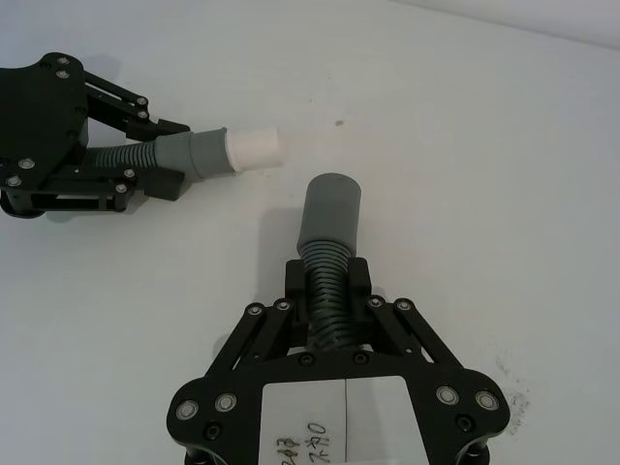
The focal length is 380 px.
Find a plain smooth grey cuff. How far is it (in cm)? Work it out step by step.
Location: (329, 207)
Edges: (303, 211), (358, 215)
Apparent size = sqrt((358 - 303)^2 + (215 - 211)^2) = 55 px
Actual size ≈ 2.5 cm
Distance = focal length * actual size / apparent size = 380 * 2.5 / 55 = 17.3 cm
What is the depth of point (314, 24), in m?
0.26
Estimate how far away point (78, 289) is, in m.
0.17
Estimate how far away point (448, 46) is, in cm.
24.3
